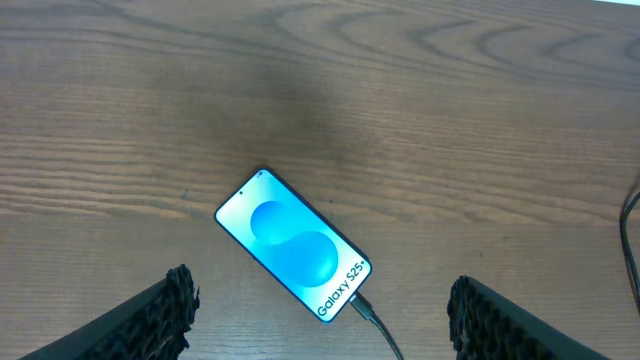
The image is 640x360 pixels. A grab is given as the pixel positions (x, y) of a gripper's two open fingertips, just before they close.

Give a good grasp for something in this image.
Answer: [[262, 277], [322, 211]]

